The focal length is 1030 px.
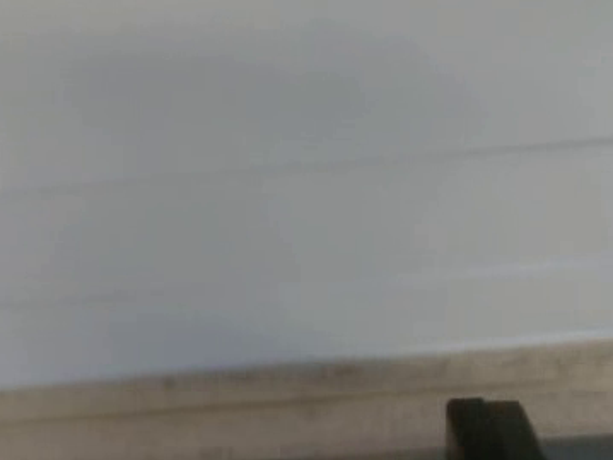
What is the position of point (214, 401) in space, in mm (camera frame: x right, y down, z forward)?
(-21, 40, 237)

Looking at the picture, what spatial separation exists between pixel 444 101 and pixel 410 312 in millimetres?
63

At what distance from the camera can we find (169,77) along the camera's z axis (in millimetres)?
276

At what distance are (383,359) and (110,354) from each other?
6.2cm

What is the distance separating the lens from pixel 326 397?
0.785ft

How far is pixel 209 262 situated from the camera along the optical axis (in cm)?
24.5

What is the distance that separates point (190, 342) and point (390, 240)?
2.11 inches

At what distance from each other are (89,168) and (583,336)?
126 millimetres

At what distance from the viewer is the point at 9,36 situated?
11.20 inches

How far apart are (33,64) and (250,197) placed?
0.241 ft

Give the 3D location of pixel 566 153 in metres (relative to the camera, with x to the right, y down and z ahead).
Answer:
(0.065, -0.019, 0.259)

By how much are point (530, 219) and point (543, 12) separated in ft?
0.222

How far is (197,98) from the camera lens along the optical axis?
272 mm

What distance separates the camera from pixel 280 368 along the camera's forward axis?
0.753 feet

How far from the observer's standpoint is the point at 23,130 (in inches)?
10.53

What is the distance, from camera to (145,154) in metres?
0.262

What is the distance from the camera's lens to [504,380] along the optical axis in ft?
0.783

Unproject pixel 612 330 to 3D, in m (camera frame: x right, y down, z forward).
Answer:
(0.069, 0.023, 0.232)
